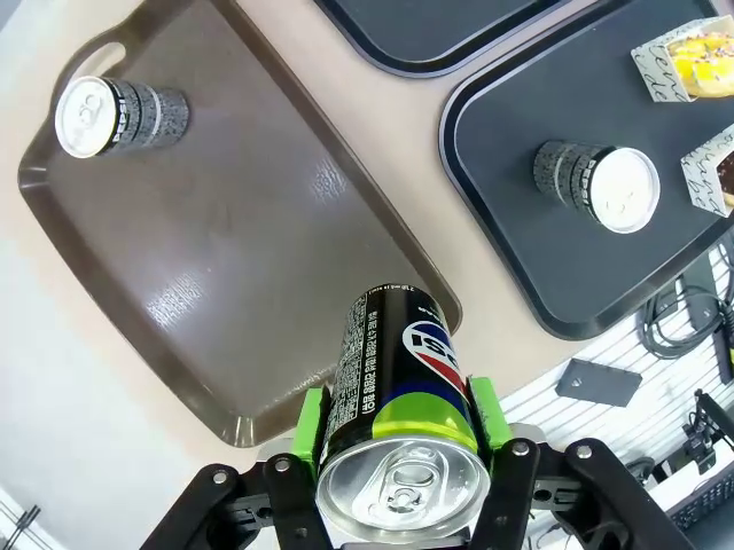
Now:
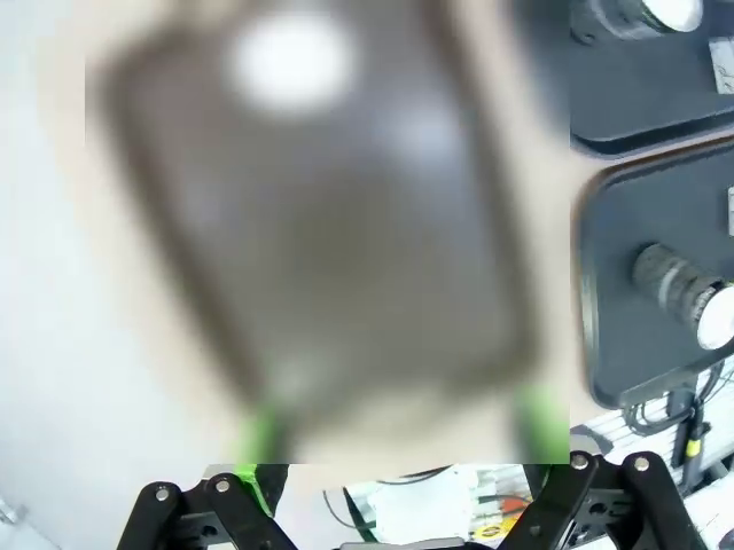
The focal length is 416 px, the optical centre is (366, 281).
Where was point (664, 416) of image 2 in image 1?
[691, 331]
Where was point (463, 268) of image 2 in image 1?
[342, 235]
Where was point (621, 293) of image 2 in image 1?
[532, 208]
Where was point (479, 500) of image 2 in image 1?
hidden
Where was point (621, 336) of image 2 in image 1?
[556, 254]
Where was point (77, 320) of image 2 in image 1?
[72, 375]
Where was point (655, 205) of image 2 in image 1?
[533, 101]
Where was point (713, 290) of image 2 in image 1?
[594, 163]
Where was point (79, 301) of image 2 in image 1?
[68, 359]
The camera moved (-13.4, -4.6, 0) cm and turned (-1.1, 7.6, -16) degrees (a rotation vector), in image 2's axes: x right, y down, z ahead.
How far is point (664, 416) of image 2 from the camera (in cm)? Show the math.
Match in image 1: (691, 331)
Lens distortion: too large to triangulate
Estimated depth ≈ 60.5 cm
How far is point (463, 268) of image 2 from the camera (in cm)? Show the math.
Match in image 1: (342, 235)
Lens distortion: small
Without the rotation = (342, 235) rotated by (1.1, -7.6, 16) degrees = (302, 214)
Shift in x = 302 - 463 = -161 px
Pixels from centre = 302 - 366 = -64 px
Depth = (focal length * move right - pixels from centre * move ahead) / shift = (416 * (-13.4) - (-64) * 0) / (-161) = (-5574.4 - 0) / (-161) = -5574.4 / (-161) = 34.6 cm
